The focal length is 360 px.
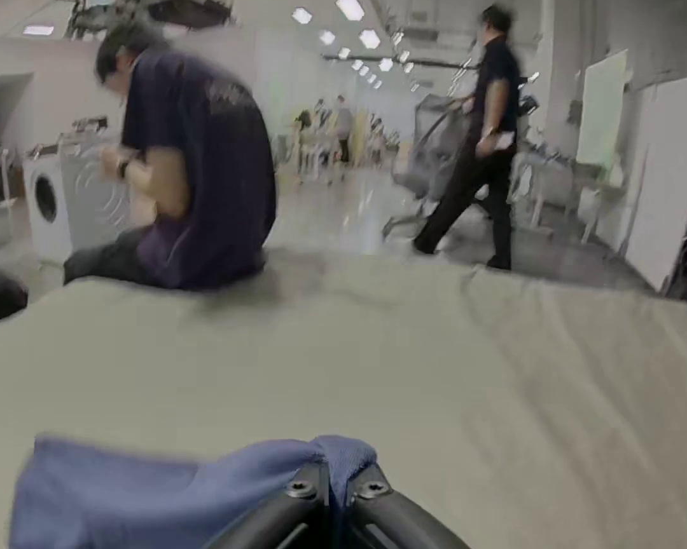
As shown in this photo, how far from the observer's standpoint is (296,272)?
0.844 metres

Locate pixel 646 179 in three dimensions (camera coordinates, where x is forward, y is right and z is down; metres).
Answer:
(2.495, 2.751, -0.938)

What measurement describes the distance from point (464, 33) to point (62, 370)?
7.688 metres

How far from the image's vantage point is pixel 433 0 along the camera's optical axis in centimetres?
564.6

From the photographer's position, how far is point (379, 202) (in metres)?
4.355

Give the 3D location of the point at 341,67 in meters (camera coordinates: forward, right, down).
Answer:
(6.374, -0.022, -4.059)

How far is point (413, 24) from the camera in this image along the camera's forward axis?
5949mm

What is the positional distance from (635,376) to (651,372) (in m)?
0.058

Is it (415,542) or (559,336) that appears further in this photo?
(559,336)

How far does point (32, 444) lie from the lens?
30.3 centimetres

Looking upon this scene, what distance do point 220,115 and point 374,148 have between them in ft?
21.381

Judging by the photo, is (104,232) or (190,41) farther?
(190,41)

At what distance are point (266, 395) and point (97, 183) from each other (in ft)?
7.571

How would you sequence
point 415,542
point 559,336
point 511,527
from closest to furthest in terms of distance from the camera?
point 415,542
point 511,527
point 559,336

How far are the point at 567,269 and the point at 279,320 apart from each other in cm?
275.3

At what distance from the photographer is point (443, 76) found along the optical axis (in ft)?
19.856

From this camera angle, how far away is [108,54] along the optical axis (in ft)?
2.118

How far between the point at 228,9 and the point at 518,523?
811.8 centimetres

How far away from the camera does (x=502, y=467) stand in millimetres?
347

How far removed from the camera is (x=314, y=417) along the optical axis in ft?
1.376

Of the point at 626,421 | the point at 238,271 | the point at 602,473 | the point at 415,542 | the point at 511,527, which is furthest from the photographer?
the point at 238,271

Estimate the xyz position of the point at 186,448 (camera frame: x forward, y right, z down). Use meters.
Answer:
(0.352, -0.178, 0.194)

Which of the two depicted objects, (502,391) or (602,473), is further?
(502,391)
